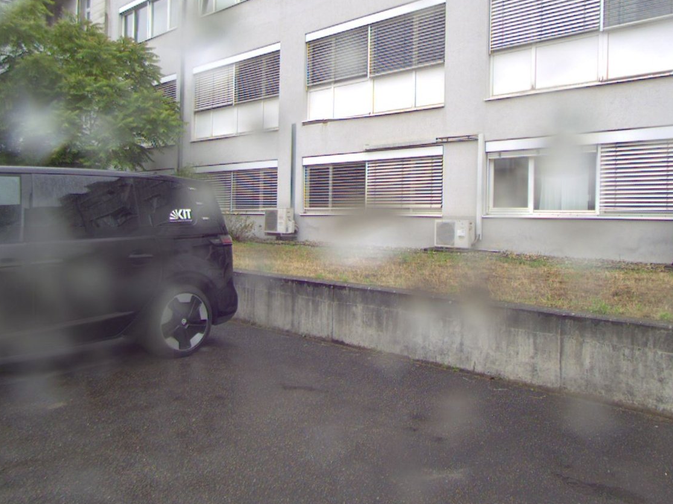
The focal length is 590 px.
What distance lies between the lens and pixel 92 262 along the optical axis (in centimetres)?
556

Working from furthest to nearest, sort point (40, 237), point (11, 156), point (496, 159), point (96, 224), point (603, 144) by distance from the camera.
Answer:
point (11, 156)
point (496, 159)
point (603, 144)
point (96, 224)
point (40, 237)

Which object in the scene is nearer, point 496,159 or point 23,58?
point 496,159

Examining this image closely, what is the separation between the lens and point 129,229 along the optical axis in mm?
5778

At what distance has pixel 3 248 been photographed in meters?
4.95

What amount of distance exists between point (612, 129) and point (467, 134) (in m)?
2.72

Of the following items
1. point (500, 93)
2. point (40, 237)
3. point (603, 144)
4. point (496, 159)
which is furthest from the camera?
point (496, 159)

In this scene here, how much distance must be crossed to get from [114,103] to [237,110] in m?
3.47

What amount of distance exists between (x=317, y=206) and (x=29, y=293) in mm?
10294

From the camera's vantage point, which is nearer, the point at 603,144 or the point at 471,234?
the point at 603,144

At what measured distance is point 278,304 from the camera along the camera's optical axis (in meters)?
7.62

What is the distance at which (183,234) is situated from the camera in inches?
249

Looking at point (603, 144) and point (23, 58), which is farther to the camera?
point (23, 58)

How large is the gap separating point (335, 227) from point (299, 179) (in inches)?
69.6

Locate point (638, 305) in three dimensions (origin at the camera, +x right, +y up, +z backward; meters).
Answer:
(2.62, -0.44, -5.28)

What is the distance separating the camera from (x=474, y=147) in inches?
461

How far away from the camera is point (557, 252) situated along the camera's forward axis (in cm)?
1041

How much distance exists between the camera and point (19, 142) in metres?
17.5

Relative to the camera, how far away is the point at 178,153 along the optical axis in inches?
748

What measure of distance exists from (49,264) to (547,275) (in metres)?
5.53

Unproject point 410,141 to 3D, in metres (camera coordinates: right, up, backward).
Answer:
(1.59, 2.30, -12.82)

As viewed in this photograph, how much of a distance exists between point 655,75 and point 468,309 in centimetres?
626

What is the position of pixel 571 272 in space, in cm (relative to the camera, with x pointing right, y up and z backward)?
(296, -24, -759)
